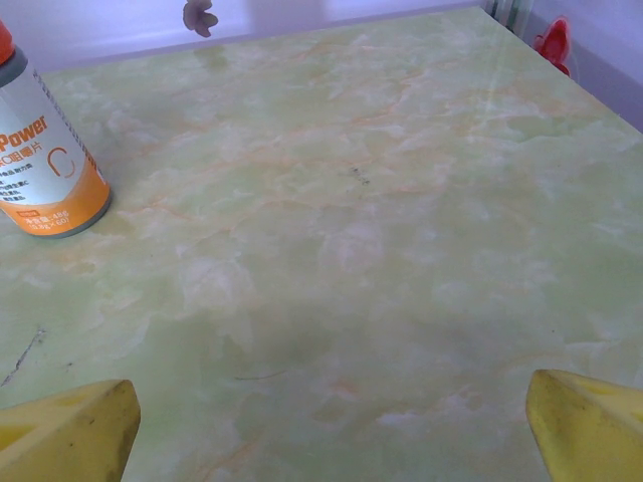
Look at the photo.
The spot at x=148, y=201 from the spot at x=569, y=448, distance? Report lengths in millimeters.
232 mm.

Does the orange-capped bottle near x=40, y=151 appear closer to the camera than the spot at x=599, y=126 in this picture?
Yes.

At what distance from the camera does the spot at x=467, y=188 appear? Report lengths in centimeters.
22.7 cm.

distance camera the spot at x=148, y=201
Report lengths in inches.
9.3 in.

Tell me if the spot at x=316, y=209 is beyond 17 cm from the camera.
Yes.

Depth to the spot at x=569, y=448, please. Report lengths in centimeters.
7.9 cm.

